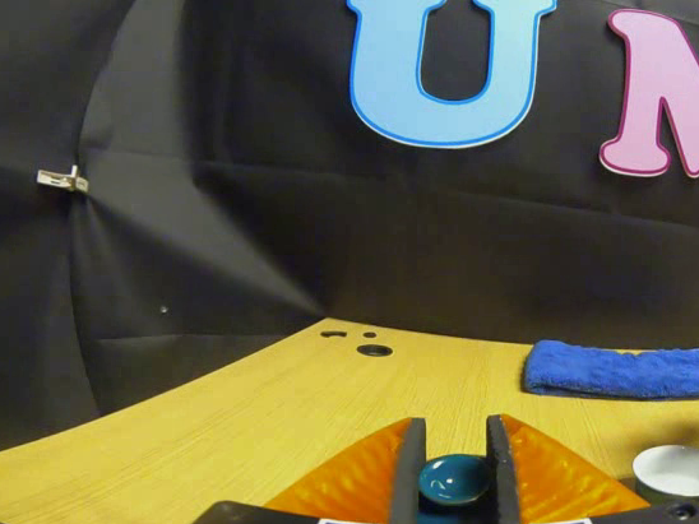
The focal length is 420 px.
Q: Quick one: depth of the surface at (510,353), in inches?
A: About 23.9 in.
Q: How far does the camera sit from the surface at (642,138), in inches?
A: About 18.4 in.
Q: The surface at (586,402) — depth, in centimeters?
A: About 41.4 cm.
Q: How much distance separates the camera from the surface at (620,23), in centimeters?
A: About 43.0 cm.
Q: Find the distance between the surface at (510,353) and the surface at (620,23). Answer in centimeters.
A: About 64.6 cm.
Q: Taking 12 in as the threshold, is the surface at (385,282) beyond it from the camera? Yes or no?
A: Yes.
